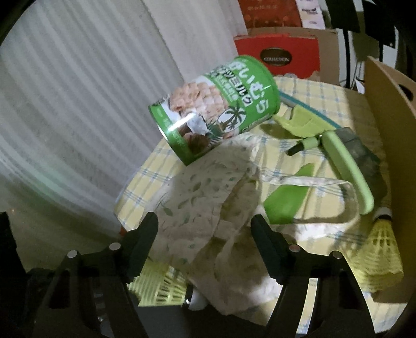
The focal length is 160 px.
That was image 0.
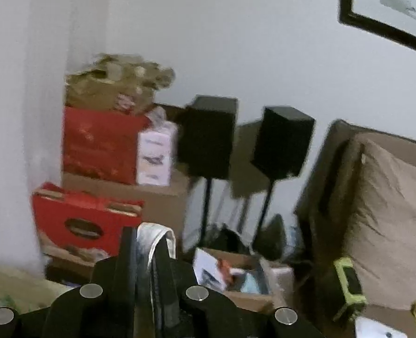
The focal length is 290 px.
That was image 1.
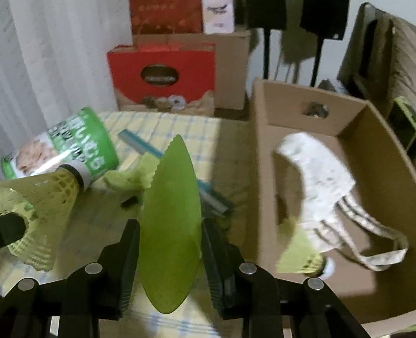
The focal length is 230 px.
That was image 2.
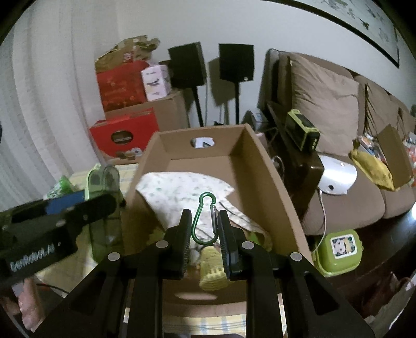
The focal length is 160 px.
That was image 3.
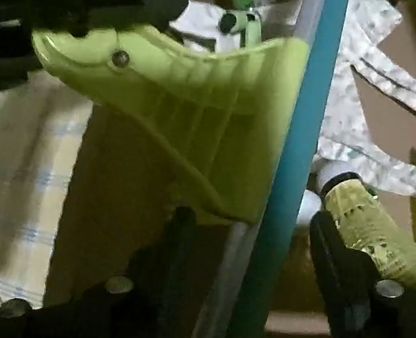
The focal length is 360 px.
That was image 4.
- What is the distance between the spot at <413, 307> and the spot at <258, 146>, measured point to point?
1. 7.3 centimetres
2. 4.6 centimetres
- 1
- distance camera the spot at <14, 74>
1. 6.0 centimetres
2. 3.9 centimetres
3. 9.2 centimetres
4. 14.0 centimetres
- 4
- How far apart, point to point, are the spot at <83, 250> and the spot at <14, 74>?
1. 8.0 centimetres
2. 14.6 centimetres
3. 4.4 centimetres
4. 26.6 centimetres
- 1
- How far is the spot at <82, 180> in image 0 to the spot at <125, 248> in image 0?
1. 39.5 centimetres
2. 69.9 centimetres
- 1
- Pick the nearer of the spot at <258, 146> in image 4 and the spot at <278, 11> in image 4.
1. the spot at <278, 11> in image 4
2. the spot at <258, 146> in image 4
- 2
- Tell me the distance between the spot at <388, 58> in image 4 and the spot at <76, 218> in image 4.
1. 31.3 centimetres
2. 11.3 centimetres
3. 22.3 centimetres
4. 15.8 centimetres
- 3
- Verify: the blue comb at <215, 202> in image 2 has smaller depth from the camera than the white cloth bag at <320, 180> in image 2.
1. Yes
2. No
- 2
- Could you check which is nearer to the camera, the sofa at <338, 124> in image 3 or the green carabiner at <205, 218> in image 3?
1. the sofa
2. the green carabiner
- 2
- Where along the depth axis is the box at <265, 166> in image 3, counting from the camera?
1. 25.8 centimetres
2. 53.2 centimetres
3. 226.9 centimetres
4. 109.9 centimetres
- 1
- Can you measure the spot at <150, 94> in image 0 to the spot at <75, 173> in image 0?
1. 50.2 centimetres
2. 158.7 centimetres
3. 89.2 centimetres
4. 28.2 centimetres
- 4
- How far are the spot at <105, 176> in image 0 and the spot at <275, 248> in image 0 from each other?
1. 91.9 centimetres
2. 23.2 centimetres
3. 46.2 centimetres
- 3
